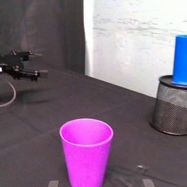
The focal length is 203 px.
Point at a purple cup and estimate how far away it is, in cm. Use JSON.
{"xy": [86, 151], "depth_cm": 21.7}
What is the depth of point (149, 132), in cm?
40.3
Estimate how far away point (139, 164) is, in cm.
31.4
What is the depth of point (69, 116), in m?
0.462
